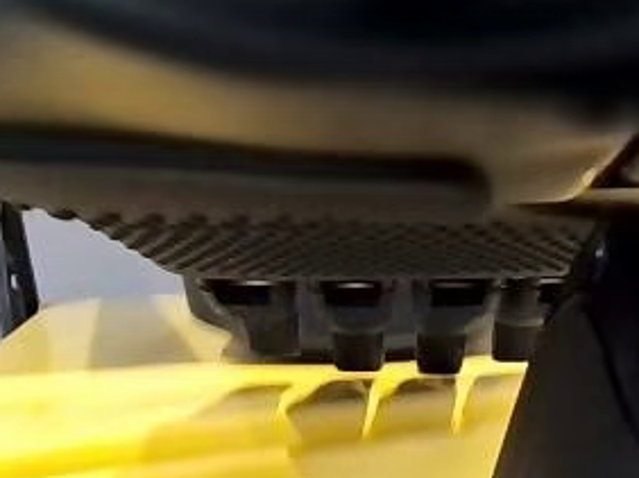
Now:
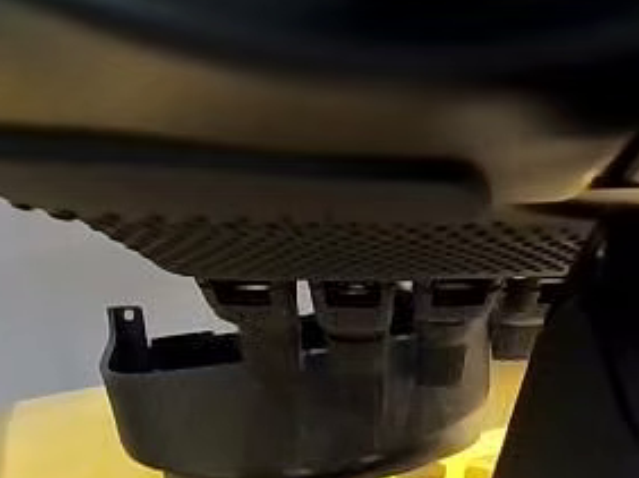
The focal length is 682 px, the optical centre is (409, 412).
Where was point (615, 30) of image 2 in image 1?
on the gripper
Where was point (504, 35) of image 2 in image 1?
on the gripper
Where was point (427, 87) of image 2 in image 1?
on the gripper
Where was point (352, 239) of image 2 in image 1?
on the gripper
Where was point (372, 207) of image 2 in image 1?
on the gripper
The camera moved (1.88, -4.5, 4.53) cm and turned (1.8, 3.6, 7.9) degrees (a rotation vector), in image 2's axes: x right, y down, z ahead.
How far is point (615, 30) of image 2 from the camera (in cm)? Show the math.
Same point in image 1: it moves with the camera, so can't triangulate
Estimated depth ≈ 5.2 cm
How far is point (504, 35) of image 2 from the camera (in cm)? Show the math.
Same point in image 1: it moves with the camera, so can't triangulate
Estimated depth ≈ 5.2 cm
